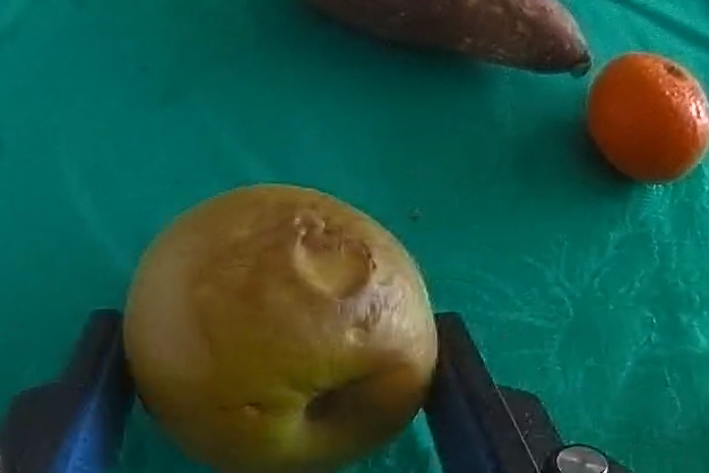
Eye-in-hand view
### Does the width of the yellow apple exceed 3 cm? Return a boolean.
true

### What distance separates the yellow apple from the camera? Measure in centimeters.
9.6

